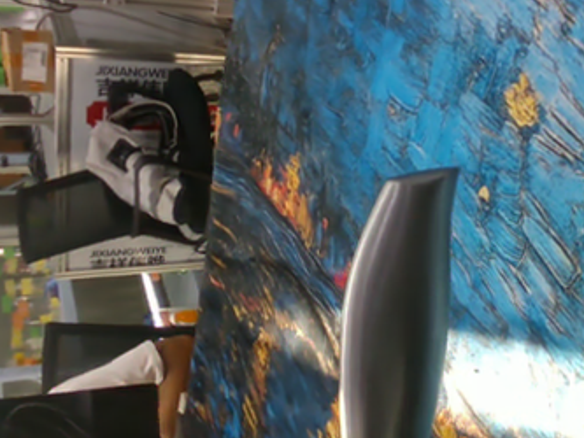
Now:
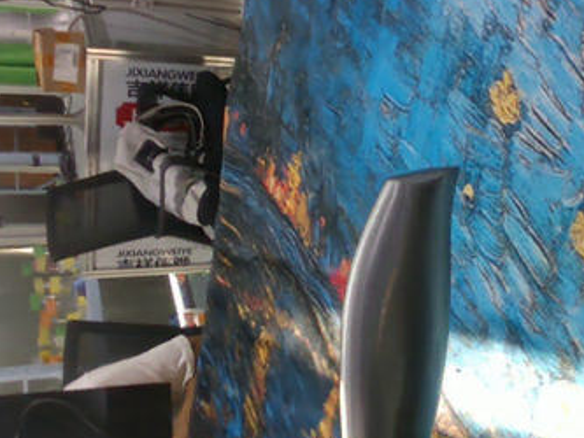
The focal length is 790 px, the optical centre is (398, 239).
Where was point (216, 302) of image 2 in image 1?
[210, 303]
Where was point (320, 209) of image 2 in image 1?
[322, 210]
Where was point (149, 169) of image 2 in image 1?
[123, 168]
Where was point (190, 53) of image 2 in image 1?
[161, 50]
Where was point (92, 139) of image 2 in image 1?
[62, 138]
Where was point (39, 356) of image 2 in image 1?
[13, 358]
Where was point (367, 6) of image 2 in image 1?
[370, 7]
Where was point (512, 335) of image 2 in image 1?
[535, 335]
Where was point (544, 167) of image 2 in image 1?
[565, 169]
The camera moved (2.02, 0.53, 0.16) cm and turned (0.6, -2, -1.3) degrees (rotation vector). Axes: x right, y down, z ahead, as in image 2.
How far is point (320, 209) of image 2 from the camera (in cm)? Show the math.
Same point in image 1: (322, 210)
Lens distortion: small
With the camera's turn undone = (322, 210) rotated by (-0.6, 2, 1.3) degrees = (350, 217)
Disparity in x = 350 - 320 = 30 px
Pixels from centre = 350 - 398 = -48 px
Depth = (focal length * move right - pixels from centre * move ahead) / disparity = (790 * 2.02 - (-48) * 0.16) / 30 = (1595.8 - (-7.68)) / 30 = 1603.48 / 30 = 53.4 cm
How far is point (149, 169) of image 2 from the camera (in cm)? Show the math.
Same point in image 1: (123, 168)
Lens distortion: small
With the camera's turn undone = (123, 168) rotated by (-0.6, 2, 1.3) degrees = (155, 171)
Disparity in x = 155 - 149 = 6 px, too small to triangulate
Depth by eye ~ 275.6 cm
